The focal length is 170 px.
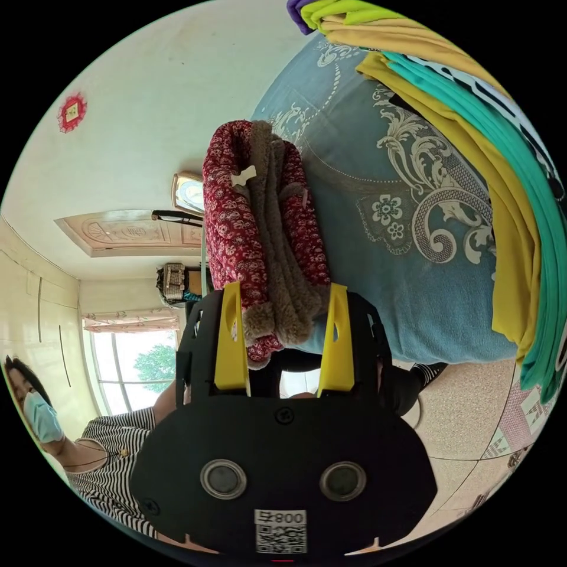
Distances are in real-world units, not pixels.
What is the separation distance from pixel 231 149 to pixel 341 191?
0.15 m

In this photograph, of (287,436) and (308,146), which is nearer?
(287,436)

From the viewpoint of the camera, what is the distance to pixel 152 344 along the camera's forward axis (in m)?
2.50

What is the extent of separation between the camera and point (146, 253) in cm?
164.9

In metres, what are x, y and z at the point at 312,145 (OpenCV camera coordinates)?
(0.048, -0.258, 0.232)

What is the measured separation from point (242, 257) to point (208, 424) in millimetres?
138

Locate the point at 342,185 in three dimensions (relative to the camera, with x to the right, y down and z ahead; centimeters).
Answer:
(7.5, -13.7, 18.9)

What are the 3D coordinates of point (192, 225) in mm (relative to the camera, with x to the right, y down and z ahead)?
(-854, -581, 1324)

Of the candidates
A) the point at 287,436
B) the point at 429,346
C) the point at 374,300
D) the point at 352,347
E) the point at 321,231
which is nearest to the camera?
the point at 287,436

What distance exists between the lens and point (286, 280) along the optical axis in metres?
0.18

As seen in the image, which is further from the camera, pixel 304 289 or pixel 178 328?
pixel 178 328

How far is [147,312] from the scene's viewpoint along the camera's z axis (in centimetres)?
235.0

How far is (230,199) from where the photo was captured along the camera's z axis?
155 millimetres

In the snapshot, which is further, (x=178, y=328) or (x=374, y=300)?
(x=178, y=328)

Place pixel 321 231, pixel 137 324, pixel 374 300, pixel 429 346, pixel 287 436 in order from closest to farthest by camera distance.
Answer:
pixel 287 436 < pixel 429 346 < pixel 374 300 < pixel 321 231 < pixel 137 324

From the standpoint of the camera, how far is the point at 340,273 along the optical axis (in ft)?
0.64

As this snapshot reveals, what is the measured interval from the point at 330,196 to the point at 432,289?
6.96 inches

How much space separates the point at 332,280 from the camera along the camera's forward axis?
0.21 m

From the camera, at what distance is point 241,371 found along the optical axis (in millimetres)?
64

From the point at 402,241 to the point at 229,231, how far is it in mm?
169

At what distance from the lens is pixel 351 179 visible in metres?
0.18

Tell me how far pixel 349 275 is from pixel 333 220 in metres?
0.08

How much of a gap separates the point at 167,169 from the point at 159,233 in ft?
3.38
